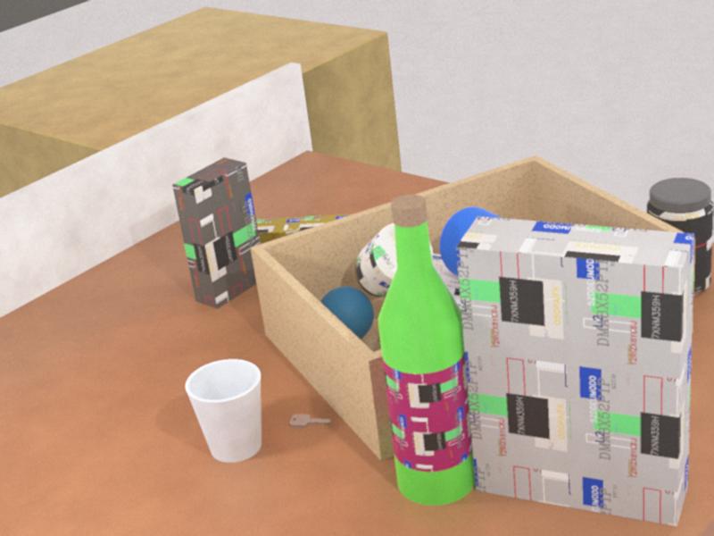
[request] I'm trying to tell which is farther from the camera, the surface at (377, 440) or the surface at (583, 351). Tell me briefly.
[reply] The surface at (377, 440) is deeper.
[request] I'm trying to tell which is farther from the camera, the bottle at (425, 369) or the key at (306, 421). Tell me briefly.
[reply] The key is deeper.
[request] I'm trying to tell which is farther from the camera, the surface at (272, 316) or the box at (579, 364). Tell me briefly.
[reply] The surface at (272, 316) is deeper.
